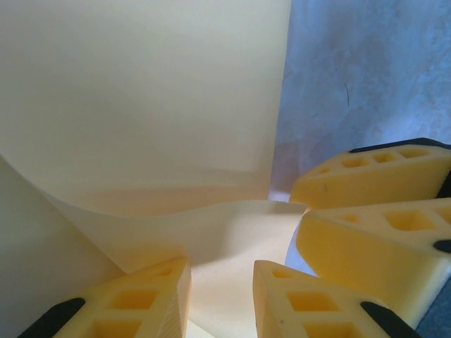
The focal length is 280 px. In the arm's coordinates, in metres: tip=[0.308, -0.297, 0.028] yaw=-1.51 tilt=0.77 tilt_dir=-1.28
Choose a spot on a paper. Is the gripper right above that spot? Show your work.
Paper: at (139, 105)
Going straight down, the gripper lands at: (203, 258)
Offset right in the image ≈ -0.019 m
Offset up in the image ≈ 0.055 m
Image right, in the arm's axes = (cos(yaw), sin(yaw)) = (cos(-1.51), sin(-1.51)) = (0.061, -0.998)
Image up, in the arm's axes = (-sin(yaw), cos(yaw)) = (0.998, 0.061)
Move = offset right × image right + offset up × image up = -0.019 × (0.061, -0.998) + 0.055 × (0.998, 0.061) = (0.054, 0.022) m
Goal = tip + move = (0.308, -0.297) + (0.054, 0.022) = (0.362, -0.275) m
Length of the move = √(0.054² + 0.022²) = 0.058 m
Lined up (within 0.02 m)? 0.058 ≥ 0.02, so no
